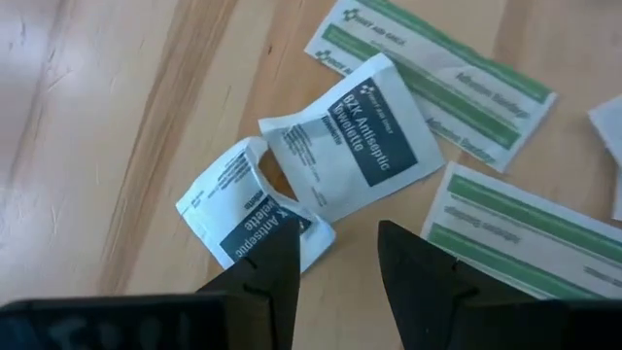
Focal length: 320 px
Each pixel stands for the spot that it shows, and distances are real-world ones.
So how far is point (103, 222) from point (330, 106)? Reply in plain English. distance from point (103, 222) to point (330, 106) is roughly 0.110 m
How far does point (550, 178) lie from the point of view of this shot? Reply in plain English. The depth of point (550, 178) is 0.112 m.
Along the viewing direction, how far away is point (103, 222)? Reply in plain English. Point (103, 222) is at a depth of 0.136 m.
